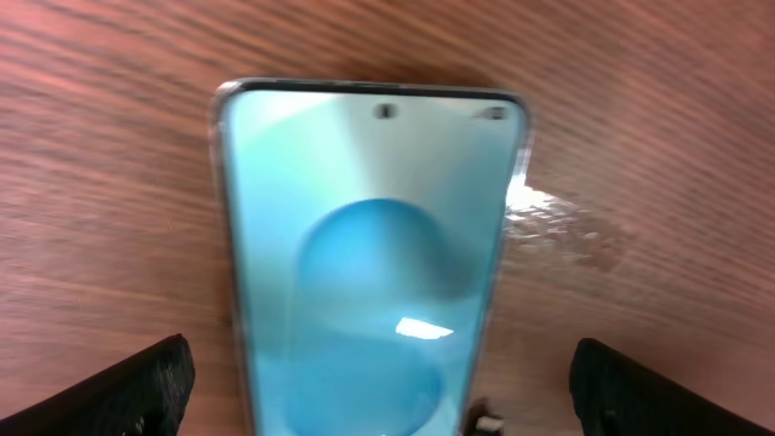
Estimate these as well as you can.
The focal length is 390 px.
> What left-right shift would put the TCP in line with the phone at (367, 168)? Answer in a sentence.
I need to move sideways to line up with the phone, and the move is 0.4 cm to the left.
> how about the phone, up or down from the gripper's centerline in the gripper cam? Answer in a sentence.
Aiming the end effector at the phone requires, in the camera image, a move up.
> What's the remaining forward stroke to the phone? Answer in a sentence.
Projected onto the approach axis, the distance from the fingertips to the phone comes to 1.5 cm.
